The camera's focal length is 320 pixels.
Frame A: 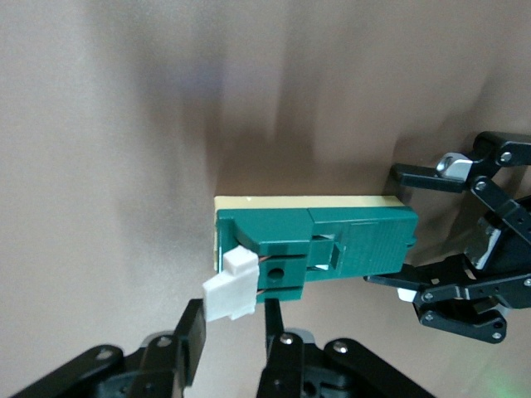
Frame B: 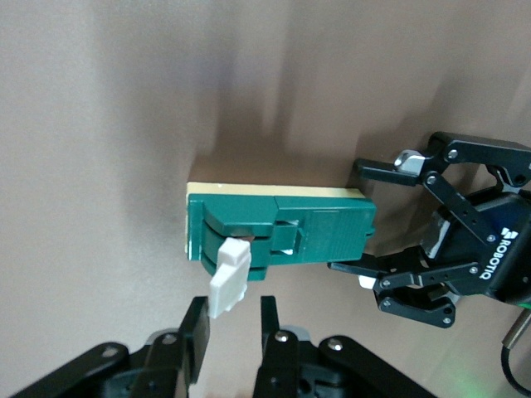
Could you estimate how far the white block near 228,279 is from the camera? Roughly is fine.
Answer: ~148 mm
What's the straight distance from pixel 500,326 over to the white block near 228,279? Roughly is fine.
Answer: ~379 mm
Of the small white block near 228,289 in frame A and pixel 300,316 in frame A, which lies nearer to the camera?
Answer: The small white block near 228,289 in frame A
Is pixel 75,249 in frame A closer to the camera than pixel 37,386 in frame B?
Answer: No
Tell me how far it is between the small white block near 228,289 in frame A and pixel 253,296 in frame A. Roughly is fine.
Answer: ~17 mm
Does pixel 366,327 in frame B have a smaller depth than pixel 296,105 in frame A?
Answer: No
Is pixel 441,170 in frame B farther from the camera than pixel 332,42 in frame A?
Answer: Yes
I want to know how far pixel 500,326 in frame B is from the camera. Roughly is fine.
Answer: ~368 mm
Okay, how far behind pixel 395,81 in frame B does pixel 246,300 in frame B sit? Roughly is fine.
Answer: ~65 mm
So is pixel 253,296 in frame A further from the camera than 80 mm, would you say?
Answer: Yes
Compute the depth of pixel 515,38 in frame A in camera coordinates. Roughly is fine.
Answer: ~176 mm
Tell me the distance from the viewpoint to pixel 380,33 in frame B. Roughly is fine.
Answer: ~182 mm
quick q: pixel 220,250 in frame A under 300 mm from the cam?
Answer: Yes
